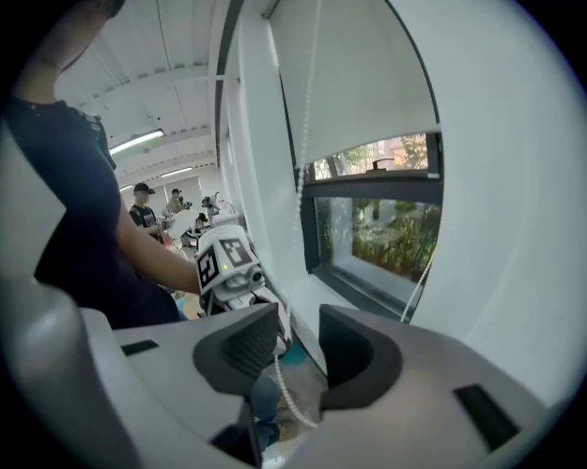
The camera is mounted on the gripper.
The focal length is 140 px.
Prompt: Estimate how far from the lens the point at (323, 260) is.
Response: 108.0 centimetres

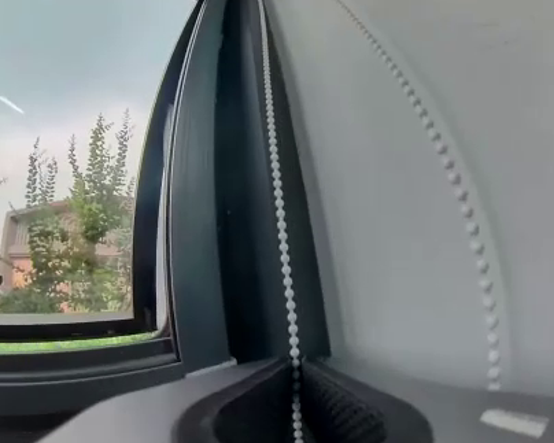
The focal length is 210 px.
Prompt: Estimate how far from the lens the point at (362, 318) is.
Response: 10.3 centimetres

